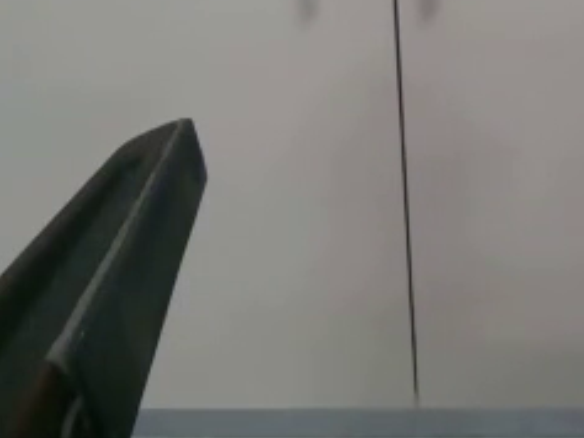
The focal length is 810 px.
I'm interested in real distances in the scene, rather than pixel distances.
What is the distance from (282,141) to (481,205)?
162mm

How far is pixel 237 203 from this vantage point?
2.116 feet

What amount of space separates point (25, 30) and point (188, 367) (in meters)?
0.34

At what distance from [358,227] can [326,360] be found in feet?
0.53

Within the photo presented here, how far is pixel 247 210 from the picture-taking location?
64.7cm

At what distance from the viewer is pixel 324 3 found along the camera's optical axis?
529 millimetres

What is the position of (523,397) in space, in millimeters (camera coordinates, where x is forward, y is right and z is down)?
(750, 222, 172)

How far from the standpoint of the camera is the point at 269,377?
77.1cm

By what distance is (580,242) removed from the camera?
62.4 cm

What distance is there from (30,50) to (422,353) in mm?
407

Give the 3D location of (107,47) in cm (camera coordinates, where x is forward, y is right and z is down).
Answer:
(57.5, -12.4, -11.8)

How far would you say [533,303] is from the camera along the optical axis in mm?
673

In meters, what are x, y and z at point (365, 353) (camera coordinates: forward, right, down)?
(0.736, 0.069, 0.122)

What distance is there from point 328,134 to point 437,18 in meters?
0.12

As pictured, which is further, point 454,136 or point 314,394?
point 314,394

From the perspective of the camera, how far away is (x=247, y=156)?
2.018 ft

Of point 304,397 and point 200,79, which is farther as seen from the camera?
point 304,397

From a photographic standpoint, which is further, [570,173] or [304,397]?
[304,397]

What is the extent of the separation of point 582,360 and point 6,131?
0.52 metres

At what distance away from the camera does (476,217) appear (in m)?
0.62

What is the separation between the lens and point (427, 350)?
28.52 inches
